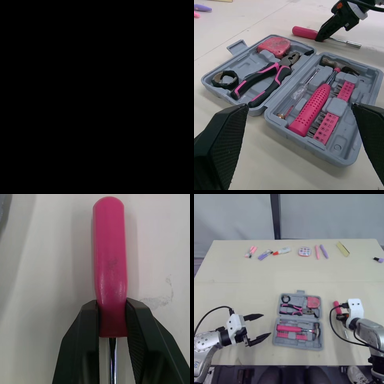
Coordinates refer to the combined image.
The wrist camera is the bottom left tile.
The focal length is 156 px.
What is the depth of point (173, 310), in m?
0.104
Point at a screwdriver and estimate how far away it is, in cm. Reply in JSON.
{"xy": [110, 273], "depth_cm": 9.0}
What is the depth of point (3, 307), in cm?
10.2
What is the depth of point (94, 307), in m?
0.078
